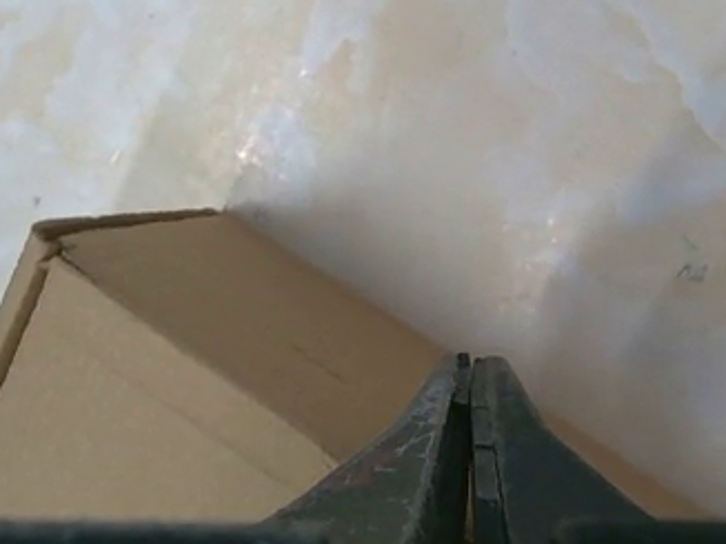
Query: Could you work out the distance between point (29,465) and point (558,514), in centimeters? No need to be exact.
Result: They're about 11 cm apart.
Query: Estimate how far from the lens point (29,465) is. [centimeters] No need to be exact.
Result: Approximately 16 cm.
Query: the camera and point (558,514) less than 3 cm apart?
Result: Nope
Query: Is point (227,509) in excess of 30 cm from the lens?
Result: Nope
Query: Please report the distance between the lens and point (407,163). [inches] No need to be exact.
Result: Estimated at 8 in.
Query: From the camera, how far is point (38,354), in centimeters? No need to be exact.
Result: I'd say 16 cm.
